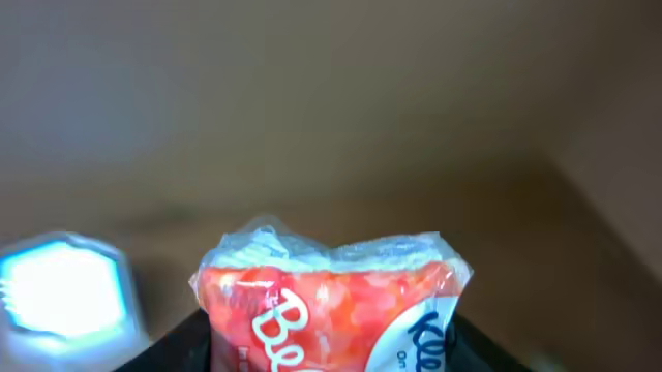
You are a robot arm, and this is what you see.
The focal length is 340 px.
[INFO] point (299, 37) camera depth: 33.8cm
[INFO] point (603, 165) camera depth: 56.1cm
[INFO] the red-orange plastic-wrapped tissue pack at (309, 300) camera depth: 6.9cm
